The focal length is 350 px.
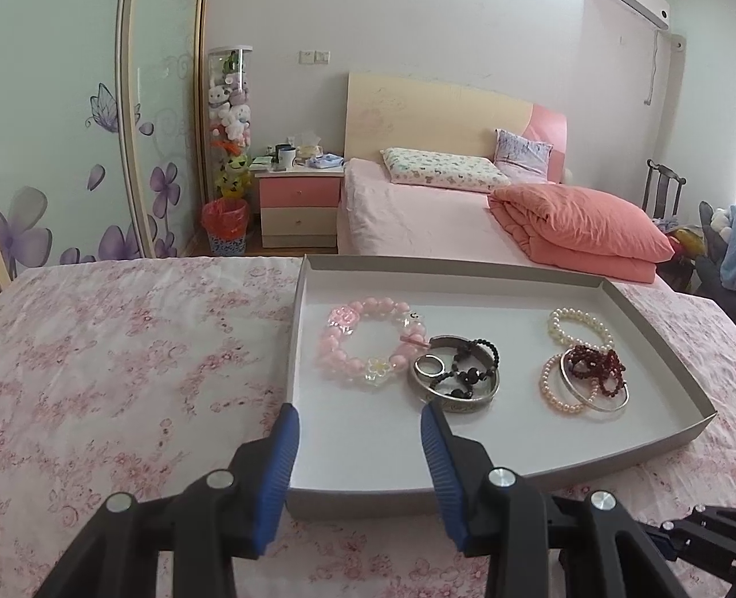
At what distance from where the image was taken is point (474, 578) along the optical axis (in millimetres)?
121

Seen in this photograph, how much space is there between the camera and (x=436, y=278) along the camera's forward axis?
314 mm

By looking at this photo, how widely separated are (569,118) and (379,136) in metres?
1.404

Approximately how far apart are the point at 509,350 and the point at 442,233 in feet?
3.356

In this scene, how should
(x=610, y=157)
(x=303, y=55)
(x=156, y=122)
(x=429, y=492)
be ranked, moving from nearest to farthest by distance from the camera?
(x=429, y=492) < (x=156, y=122) < (x=303, y=55) < (x=610, y=157)

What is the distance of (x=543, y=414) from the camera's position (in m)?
0.210

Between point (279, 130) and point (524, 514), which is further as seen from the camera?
point (279, 130)

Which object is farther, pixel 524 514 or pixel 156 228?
pixel 156 228

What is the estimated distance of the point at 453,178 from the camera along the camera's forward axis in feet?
5.493

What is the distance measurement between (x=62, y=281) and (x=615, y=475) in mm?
556

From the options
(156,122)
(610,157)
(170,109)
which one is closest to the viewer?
(156,122)

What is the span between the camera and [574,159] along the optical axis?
2.157m

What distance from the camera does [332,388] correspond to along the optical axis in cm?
21.7

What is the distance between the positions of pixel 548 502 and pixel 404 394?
6.11 inches

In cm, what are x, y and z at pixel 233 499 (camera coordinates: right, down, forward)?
(-3.0, 4.5, 6.6)

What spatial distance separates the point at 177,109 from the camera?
144.3 cm

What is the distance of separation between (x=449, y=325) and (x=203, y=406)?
0.644 feet

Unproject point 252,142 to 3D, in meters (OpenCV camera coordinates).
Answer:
(-0.697, -0.967, 1.927)

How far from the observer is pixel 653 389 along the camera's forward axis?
23.4 cm

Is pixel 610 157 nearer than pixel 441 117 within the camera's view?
No

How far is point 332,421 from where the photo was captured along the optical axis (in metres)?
0.196

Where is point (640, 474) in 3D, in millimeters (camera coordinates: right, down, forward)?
(191, 116, 165)

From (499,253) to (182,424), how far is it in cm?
115.4
